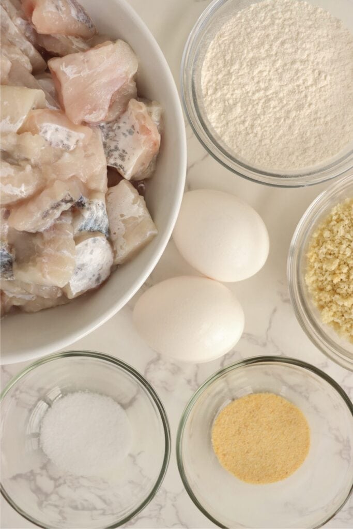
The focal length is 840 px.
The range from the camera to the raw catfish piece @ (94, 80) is 15.0 inches.
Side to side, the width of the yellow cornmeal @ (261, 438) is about 2.0 inches.
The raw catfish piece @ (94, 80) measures 1.6 inches across.
